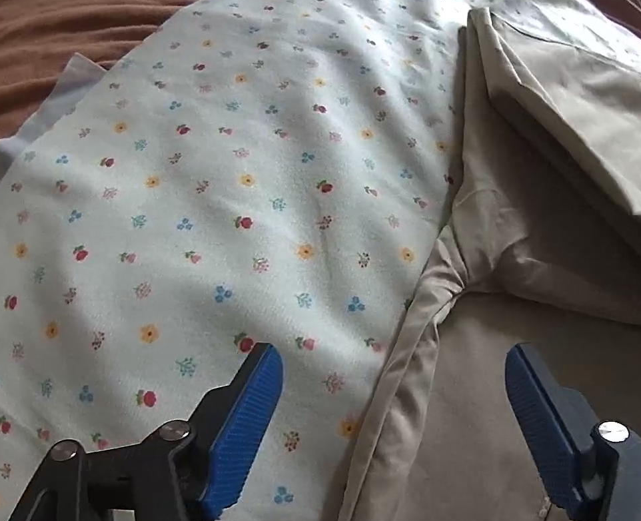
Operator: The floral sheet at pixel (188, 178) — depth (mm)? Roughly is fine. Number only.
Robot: 184
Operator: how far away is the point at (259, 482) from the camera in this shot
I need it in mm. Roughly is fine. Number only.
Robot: 132
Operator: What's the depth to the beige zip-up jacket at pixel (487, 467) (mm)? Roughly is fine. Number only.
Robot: 140
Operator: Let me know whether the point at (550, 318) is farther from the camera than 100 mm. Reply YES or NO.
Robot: YES
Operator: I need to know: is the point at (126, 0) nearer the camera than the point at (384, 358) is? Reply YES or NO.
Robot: NO
